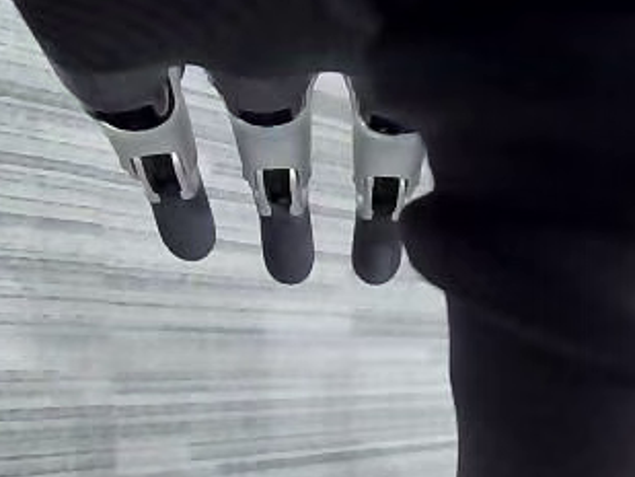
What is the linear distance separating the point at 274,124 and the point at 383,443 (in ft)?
2.044

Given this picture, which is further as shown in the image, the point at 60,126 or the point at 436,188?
the point at 60,126

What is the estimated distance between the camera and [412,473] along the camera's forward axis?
2.344 ft

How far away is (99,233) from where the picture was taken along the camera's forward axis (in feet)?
1.933

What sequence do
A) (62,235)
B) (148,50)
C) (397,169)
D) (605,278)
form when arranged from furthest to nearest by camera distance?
1. (62,235)
2. (397,169)
3. (148,50)
4. (605,278)

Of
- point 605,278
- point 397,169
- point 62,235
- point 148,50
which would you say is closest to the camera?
point 605,278

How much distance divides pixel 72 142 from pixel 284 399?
0.989ft

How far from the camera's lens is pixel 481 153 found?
2.55 inches

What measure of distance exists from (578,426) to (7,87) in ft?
1.976

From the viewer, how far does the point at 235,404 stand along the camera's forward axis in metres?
0.616

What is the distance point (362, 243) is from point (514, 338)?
4.13 inches

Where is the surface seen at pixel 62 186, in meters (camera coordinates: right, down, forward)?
(-0.211, -0.039, 0.583)

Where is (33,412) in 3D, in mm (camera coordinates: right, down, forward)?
(-228, 143, 530)

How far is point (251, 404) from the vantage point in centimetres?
62.5

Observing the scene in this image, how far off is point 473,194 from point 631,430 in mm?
30

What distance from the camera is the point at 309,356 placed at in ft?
2.209

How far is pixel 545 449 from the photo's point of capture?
64 millimetres

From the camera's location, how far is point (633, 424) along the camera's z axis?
0.059 meters

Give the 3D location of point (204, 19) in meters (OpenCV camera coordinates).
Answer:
(-0.013, -0.025, 0.084)

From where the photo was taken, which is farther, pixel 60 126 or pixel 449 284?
pixel 60 126

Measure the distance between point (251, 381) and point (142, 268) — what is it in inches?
5.82

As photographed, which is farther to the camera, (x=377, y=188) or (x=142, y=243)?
(x=142, y=243)

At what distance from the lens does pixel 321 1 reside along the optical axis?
7.6cm
